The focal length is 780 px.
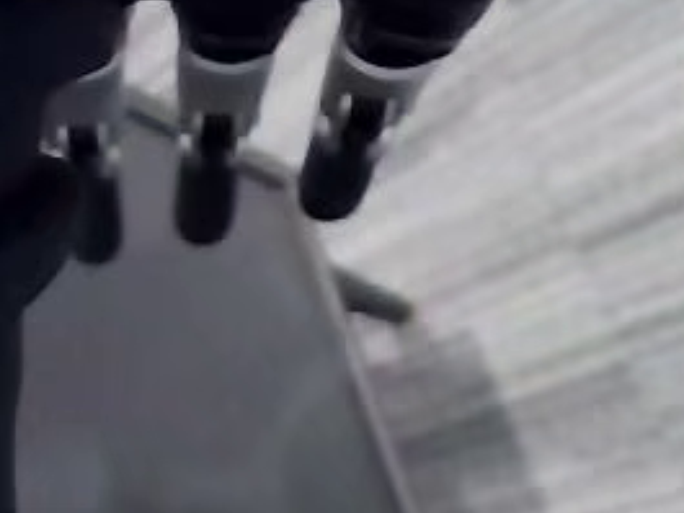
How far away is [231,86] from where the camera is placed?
0.463ft

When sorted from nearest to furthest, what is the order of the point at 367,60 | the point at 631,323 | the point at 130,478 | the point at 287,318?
the point at 367,60, the point at 130,478, the point at 287,318, the point at 631,323

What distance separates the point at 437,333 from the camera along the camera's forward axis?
0.699 meters

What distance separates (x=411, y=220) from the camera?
725 mm

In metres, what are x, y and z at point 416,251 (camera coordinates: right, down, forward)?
(0.061, -0.003, 0.718)

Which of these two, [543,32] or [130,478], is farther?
[543,32]

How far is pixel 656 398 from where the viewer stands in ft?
2.019

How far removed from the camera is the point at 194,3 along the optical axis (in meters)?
0.095

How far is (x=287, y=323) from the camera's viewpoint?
0.417 m

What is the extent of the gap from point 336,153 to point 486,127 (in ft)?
1.813

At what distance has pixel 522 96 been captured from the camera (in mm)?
692

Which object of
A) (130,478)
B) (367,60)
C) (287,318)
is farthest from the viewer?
(287,318)

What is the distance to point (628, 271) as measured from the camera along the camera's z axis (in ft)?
2.087

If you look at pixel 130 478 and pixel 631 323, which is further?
pixel 631 323

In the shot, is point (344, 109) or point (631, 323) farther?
point (631, 323)

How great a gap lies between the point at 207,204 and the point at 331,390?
272 millimetres

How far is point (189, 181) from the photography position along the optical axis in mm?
168

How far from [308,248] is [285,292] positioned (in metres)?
0.060

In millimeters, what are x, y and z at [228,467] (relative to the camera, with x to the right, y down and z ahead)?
(-46, 88, 317)

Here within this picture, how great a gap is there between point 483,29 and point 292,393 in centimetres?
43.5

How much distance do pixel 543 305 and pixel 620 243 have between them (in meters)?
0.069

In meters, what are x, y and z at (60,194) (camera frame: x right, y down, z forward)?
(-0.024, -0.006, 0.065)
